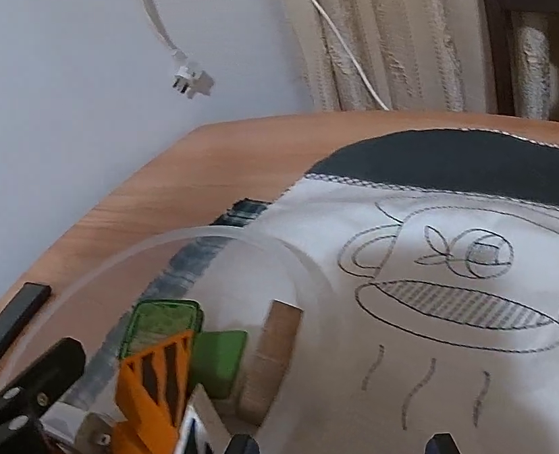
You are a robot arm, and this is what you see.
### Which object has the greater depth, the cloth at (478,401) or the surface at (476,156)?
The surface at (476,156) lies farther out.

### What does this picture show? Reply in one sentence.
It shows a clear container of colourful pieces next to a white cloth with black line drawings on a wooden surface.

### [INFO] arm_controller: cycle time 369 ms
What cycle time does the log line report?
The log line reports a cycle time of 369 ms.

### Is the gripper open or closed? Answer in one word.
Open

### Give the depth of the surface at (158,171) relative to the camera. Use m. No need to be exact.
0.57 metres from the camera.

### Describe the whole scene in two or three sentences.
A clear round container holding green, orange and brown pieces sits on a wooden surface, beside a white cloth with black line drawings and a dark section. Behind the surface are a pale wall with a white plug hanging on a cord and some light-coloured curtains. Black parts, probably of the gripper, show at the lower edges of the photo.

